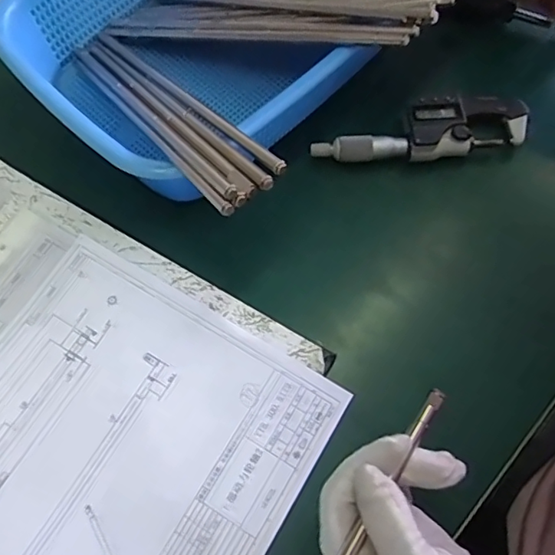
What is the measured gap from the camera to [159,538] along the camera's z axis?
30.1 centimetres

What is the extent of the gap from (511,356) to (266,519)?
9.62 inches

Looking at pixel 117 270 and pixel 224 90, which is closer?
pixel 117 270

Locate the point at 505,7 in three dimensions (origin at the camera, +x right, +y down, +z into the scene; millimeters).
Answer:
(183, -217, 439)

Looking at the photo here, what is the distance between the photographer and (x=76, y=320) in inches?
13.88

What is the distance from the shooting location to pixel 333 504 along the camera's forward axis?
258 millimetres

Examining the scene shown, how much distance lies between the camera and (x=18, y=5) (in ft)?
1.237

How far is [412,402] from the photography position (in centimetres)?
45.9

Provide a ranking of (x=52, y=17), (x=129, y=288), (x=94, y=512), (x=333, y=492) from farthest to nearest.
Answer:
1. (x=52, y=17)
2. (x=129, y=288)
3. (x=94, y=512)
4. (x=333, y=492)

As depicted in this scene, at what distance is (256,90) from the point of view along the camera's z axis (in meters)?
0.422

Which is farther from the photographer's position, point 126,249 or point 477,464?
point 477,464

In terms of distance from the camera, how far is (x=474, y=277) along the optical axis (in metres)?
0.436

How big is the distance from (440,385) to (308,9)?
1.006ft

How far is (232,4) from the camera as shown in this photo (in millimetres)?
402

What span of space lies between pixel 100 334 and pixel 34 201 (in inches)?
4.70

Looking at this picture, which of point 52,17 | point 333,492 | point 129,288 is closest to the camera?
point 333,492

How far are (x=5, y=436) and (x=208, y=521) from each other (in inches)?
5.26

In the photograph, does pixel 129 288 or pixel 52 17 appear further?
pixel 52 17

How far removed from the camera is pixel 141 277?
1.184ft

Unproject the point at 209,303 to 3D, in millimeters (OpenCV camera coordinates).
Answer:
(-45, 17, 361)

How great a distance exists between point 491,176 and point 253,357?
23.5 centimetres

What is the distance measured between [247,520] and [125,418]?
3.67 inches

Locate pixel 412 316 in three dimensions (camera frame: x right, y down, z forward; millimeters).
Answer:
(112, 33, 456)
